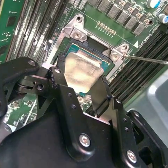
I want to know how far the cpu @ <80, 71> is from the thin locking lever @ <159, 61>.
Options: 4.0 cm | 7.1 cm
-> 7.1 cm
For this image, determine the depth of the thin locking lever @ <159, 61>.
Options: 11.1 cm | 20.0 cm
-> 11.1 cm
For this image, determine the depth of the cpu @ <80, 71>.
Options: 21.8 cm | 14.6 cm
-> 14.6 cm
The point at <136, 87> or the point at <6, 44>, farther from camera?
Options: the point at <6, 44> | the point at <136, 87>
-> the point at <136, 87>
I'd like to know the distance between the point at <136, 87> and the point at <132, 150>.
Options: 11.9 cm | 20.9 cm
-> 11.9 cm
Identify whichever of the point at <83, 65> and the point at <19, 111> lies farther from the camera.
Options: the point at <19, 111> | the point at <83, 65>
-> the point at <19, 111>
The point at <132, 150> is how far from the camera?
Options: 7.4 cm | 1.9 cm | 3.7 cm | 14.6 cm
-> 7.4 cm
